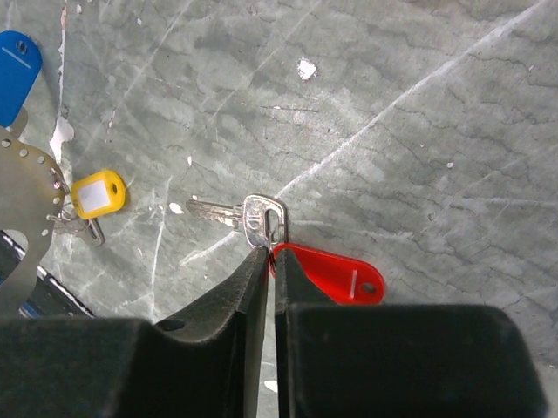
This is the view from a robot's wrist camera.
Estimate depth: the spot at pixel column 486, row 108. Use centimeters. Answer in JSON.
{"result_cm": 10.5}
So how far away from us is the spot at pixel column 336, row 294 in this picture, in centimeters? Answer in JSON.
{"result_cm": 15.1}
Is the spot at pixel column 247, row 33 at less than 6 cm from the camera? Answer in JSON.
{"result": false}
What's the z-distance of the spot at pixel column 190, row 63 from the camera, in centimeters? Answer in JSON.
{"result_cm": 14.7}
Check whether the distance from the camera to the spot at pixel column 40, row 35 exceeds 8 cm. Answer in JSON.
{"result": true}
